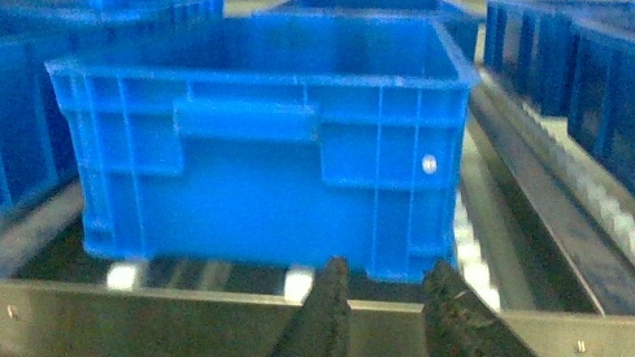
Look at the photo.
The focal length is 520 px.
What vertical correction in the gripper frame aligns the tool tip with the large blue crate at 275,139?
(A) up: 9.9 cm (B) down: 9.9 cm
B

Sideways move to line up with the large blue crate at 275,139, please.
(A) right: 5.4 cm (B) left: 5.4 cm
B

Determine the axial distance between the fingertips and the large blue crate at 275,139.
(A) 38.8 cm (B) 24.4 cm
B

